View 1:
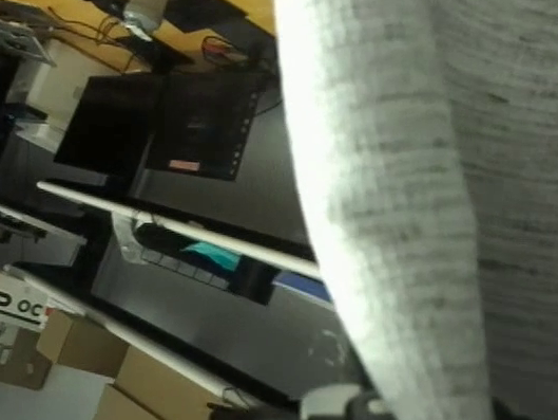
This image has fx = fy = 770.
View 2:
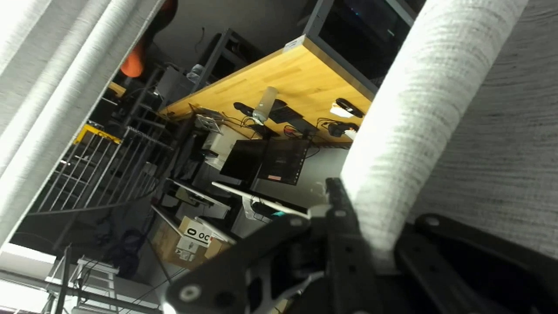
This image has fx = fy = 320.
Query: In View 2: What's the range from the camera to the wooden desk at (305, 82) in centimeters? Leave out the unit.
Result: 167
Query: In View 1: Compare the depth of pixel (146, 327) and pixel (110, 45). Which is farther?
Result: pixel (110, 45)
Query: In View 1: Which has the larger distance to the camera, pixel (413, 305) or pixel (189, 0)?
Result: pixel (189, 0)
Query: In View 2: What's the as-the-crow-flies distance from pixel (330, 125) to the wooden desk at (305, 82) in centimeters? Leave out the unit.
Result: 42
